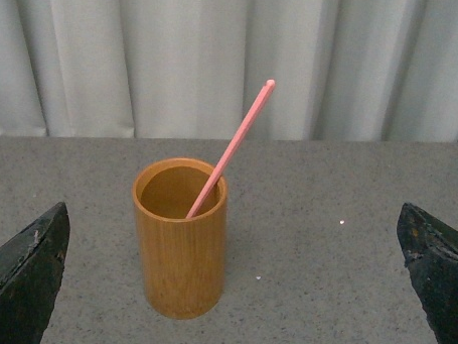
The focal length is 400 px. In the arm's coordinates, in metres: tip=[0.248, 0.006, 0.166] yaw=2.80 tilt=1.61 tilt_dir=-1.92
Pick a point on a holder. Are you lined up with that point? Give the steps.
Holder: pixel (180, 244)
Spot straight below the gripper: below the picture
Error right in the picture ≈ -0.023 m
Error up in the picture ≈ 0.164 m
Picture right, in the arm's axes = (cos(yaw), sin(yaw)) = (cos(2.80), sin(2.80)) = (-0.942, 0.335)
Picture up, in the arm's axes = (-sin(yaw), cos(yaw)) = (-0.335, -0.942)
Move = error right × picture right + error up × picture up = -0.023 × (-0.942, 0.335) + 0.164 × (-0.335, -0.942) = (-0.033, -0.162) m
New position = tip + move = (0.248, 0.006) + (-0.033, -0.162) = (0.215, -0.156) m
Length of the move = √((-0.033)² + (-0.162)²) = 0.165 m
Lined up (within 0.02 m)? 0.165 ≥ 0.02, so no
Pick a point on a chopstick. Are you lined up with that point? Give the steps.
Chopstick: pixel (233, 146)
Spot straight below the gripper: below the picture
Error right in the picture ≈ 0.023 m
Error up in the picture ≈ 0.213 m
Picture right, in the arm's axes = (cos(yaw), sin(yaw)) = (cos(2.80), sin(2.80)) = (-0.942, 0.335)
Picture up, in the arm's axes = (-sin(yaw), cos(yaw)) = (-0.335, -0.942)
Move = error right × picture right + error up × picture up = 0.023 × (-0.942, 0.335) + 0.213 × (-0.335, -0.942) = (-0.093, -0.193) m
New position = tip + move = (0.248, 0.006) + (-0.093, -0.193) = (0.155, -0.187) m
Length of the move = √((-0.093)² + (-0.193)²) = 0.214 m
Lined up (within 0.02 m)? 0.214 ≥ 0.02, so no
